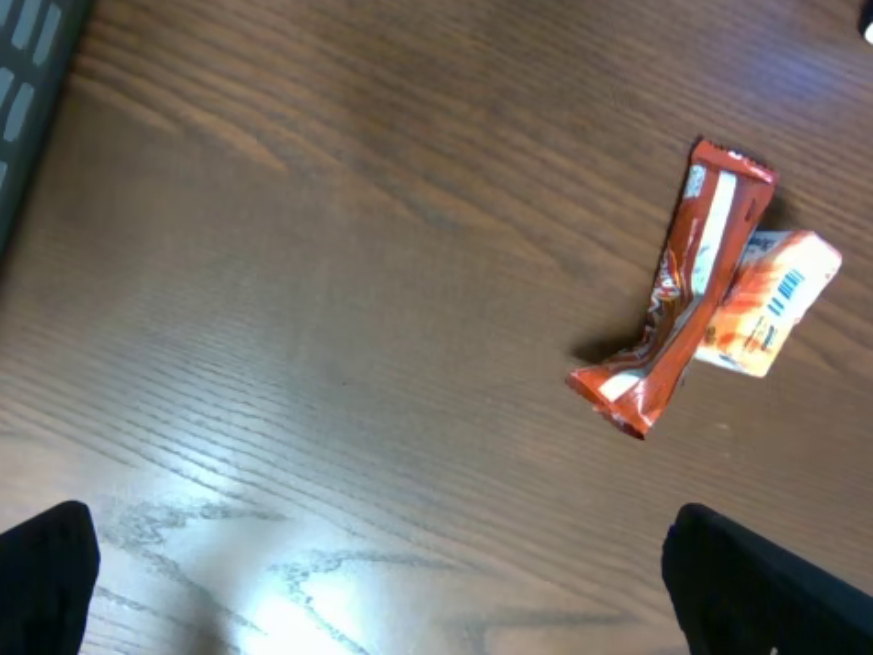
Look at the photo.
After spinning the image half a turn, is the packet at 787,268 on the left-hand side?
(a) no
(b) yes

b

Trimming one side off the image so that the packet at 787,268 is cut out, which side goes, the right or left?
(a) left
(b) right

b

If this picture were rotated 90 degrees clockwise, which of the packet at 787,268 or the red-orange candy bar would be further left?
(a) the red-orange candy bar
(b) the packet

a

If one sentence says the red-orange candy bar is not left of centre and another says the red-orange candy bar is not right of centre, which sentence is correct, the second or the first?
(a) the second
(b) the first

b

